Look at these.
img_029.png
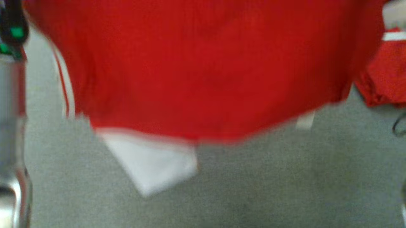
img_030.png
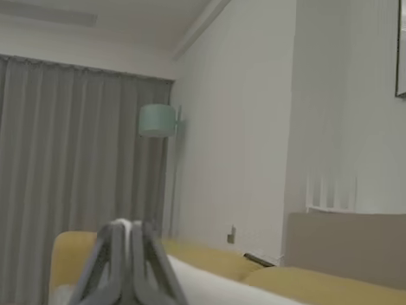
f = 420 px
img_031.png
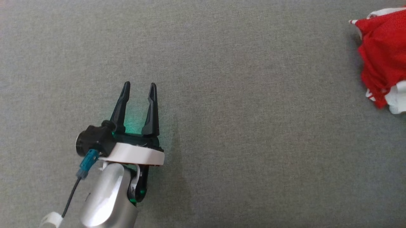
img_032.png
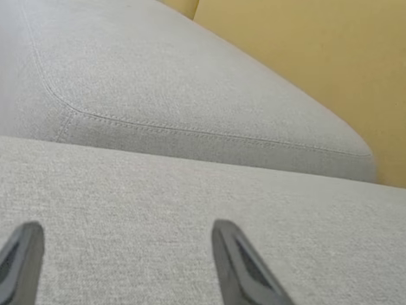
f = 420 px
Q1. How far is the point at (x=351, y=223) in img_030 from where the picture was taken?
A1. 5.0 ft

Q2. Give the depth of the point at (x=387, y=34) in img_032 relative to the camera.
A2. 2.7 ft

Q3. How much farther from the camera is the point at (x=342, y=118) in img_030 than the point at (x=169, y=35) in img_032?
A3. 4.1 ft

